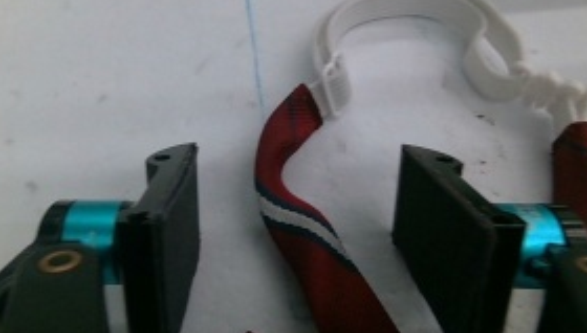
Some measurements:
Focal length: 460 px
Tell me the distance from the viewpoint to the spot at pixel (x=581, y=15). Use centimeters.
About 15.3 cm from the camera.
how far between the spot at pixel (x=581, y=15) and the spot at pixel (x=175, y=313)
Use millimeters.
About 155 mm, straight-line.
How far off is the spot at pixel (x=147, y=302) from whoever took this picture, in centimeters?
About 6.7 cm.
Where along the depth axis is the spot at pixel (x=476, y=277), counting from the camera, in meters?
It's 0.069 m away.
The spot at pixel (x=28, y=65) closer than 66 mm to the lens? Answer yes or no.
no
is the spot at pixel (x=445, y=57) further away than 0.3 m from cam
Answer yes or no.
no
